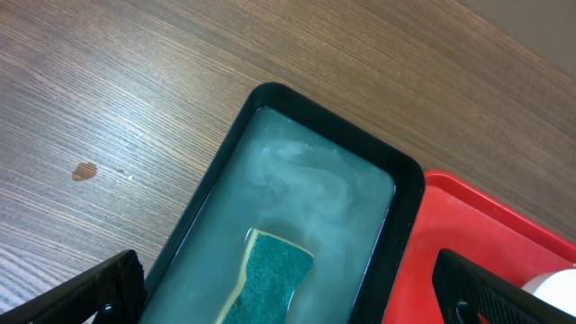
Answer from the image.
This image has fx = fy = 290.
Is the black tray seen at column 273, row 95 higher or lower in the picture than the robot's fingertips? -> higher
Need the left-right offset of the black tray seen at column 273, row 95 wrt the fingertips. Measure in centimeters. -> left by 1.4 centimeters
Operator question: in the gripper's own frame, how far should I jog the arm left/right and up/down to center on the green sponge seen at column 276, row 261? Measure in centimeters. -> left by 0.9 centimeters; down by 10.8 centimeters
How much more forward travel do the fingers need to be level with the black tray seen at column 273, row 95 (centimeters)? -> approx. 20.4 centimeters
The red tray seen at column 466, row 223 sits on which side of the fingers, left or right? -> right
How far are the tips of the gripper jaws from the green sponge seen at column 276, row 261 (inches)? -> approx. 6.1 inches
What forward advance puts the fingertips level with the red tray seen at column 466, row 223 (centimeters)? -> approx. 19.2 centimeters
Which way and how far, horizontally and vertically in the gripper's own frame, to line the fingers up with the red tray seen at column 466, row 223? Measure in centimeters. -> right by 20.0 centimeters; down by 13.3 centimeters
